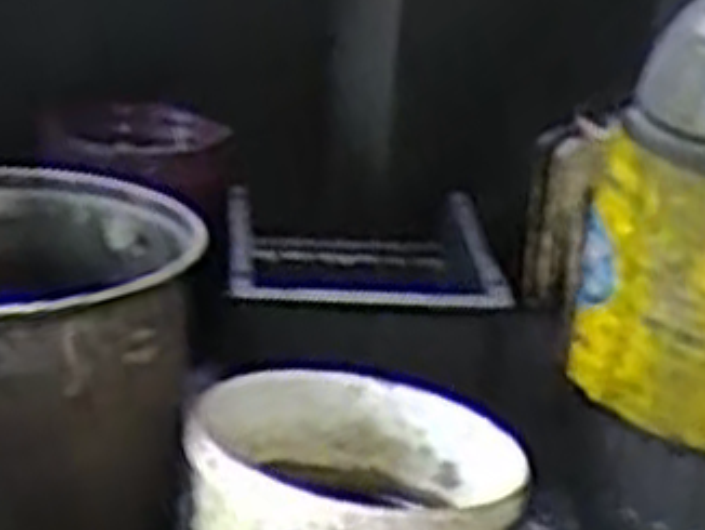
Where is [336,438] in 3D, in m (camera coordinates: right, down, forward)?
(-0.011, 0.113, 1.030)

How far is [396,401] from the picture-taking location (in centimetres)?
104.4

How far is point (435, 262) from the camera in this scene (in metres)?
1.292

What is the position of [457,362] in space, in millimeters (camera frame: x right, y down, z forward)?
(73, 68, 1103)

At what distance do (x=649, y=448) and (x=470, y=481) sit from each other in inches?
4.68

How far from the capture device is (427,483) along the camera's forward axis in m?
1.011

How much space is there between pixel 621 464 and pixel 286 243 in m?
0.401

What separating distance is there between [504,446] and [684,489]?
0.118m

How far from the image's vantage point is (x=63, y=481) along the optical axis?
0.900 m

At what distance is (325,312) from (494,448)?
15.1 centimetres

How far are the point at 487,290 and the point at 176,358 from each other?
0.818 ft

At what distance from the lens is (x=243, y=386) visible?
3.251 ft

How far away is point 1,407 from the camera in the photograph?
2.834 feet

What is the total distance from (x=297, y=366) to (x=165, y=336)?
0.137m

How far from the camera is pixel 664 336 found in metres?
0.901

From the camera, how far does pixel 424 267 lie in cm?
130.8

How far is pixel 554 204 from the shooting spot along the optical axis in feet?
3.581

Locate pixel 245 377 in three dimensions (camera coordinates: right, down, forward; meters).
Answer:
(-0.067, 0.071, 0.993)
